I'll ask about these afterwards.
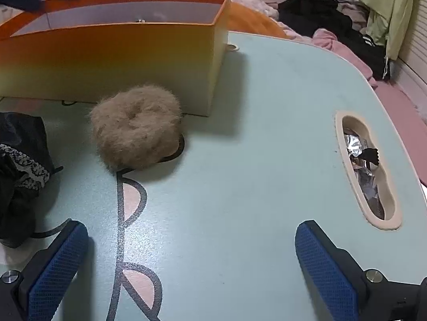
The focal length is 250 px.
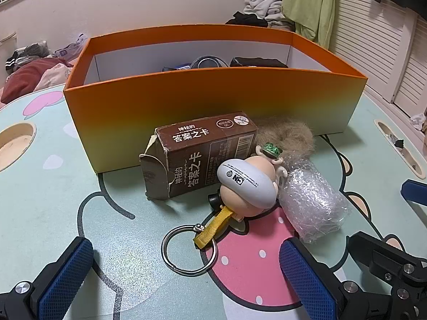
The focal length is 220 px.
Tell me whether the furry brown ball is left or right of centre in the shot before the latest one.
left
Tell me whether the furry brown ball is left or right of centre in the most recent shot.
right
